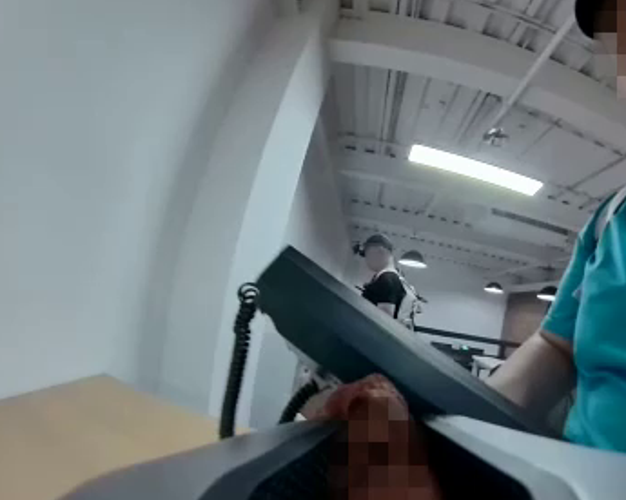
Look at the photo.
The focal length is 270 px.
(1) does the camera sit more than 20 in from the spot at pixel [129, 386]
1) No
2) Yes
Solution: 2) Yes
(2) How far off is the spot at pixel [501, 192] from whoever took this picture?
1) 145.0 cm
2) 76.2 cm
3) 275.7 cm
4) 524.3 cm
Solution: 3) 275.7 cm
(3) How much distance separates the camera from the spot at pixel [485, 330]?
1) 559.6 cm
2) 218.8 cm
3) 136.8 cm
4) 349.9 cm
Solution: 4) 349.9 cm
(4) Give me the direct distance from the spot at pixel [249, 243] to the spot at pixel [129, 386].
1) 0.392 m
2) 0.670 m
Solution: 2) 0.670 m
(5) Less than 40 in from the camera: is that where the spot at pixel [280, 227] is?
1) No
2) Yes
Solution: 1) No
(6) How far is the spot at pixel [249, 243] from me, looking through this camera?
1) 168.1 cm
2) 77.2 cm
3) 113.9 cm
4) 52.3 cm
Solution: 3) 113.9 cm
